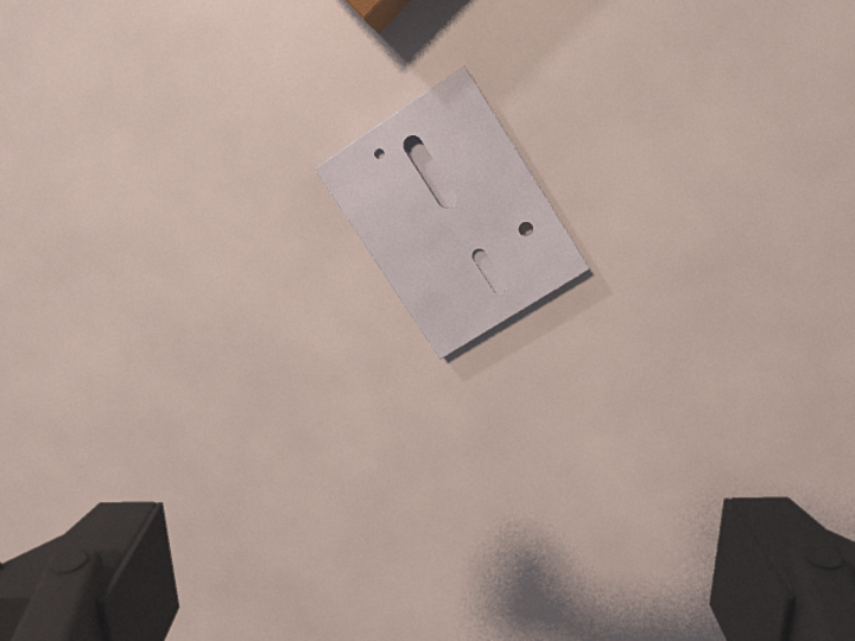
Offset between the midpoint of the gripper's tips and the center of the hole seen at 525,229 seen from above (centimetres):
3.7 centimetres
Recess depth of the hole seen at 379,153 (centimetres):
0.5 centimetres
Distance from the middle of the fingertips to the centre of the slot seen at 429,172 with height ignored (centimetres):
5.9 centimetres
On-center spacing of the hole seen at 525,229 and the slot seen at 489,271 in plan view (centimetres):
2.4 centimetres
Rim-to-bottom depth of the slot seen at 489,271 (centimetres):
0.3 centimetres
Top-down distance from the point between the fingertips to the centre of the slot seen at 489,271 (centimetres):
1.4 centimetres
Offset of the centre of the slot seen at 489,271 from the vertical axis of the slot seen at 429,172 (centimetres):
4.9 centimetres
